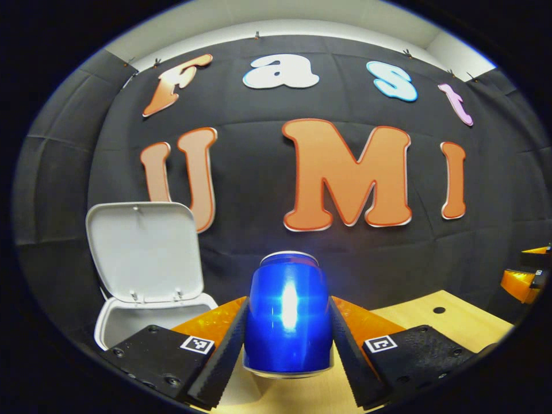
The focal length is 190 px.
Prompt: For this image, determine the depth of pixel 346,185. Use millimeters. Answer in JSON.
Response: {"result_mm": 424}

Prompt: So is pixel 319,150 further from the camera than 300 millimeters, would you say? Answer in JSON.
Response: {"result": true}

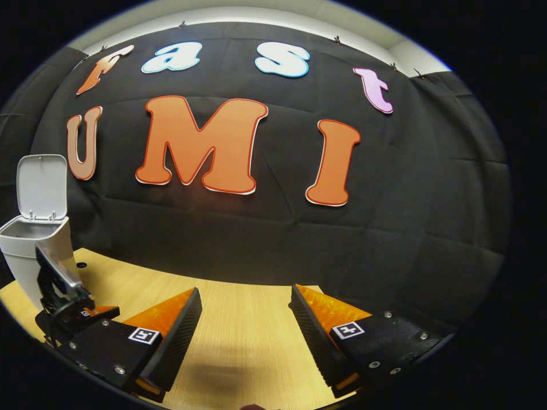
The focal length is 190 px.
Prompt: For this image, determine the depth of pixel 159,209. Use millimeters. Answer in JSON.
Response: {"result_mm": 453}

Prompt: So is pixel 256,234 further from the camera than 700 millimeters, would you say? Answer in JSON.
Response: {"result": false}

